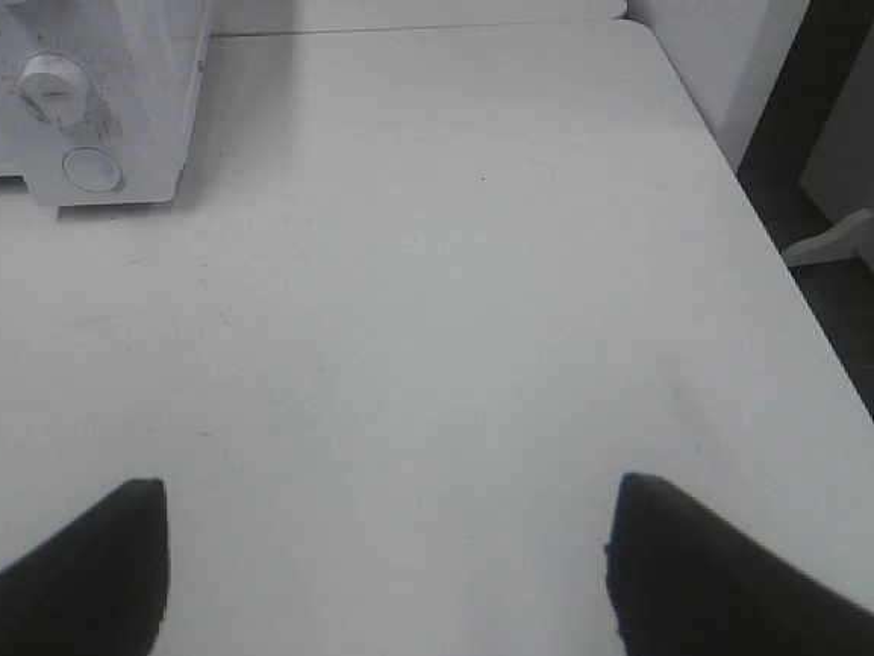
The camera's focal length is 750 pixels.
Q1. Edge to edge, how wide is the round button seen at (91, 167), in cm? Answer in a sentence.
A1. The round button seen at (91, 167) is approximately 3 centimetres in width.

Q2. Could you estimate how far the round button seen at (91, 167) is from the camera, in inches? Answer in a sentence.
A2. Relative to the camera, the round button seen at (91, 167) sits at a depth of 19 inches.

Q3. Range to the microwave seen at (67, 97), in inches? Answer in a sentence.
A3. The microwave seen at (67, 97) lies at roughly 17 inches from the camera.

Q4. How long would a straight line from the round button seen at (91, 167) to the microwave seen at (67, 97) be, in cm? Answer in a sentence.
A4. The estimated distance from the microwave seen at (67, 97) to the round button seen at (91, 167) is 6 centimetres.

